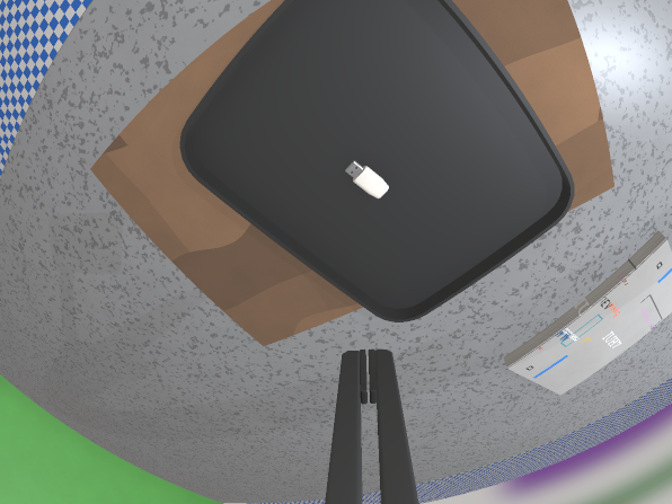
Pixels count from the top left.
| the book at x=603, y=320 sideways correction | 9 inches to the right |
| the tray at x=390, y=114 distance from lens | 7 inches |
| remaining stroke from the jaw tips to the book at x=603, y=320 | 4 inches |
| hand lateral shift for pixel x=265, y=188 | 2 inches to the left |
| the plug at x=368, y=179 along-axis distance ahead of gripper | 4 inches |
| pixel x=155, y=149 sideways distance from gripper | 5 inches to the left |
